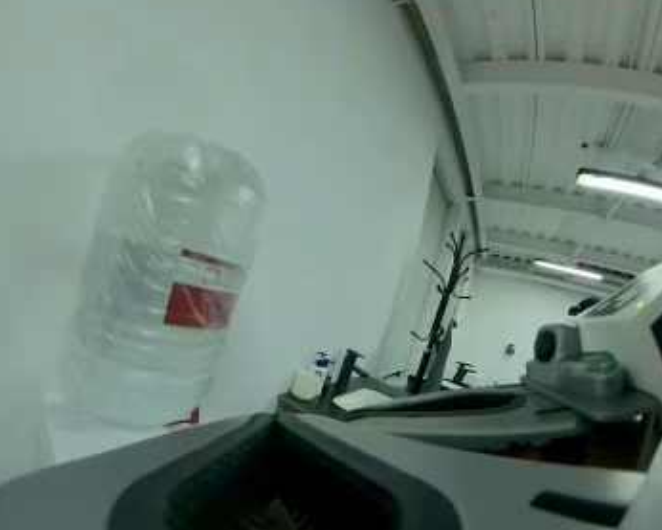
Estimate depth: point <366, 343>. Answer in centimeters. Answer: 155.3 centimeters
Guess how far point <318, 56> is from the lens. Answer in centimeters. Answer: 81.9 centimeters
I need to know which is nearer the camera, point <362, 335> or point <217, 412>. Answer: point <217, 412>
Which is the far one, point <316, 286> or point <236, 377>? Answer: point <316, 286>
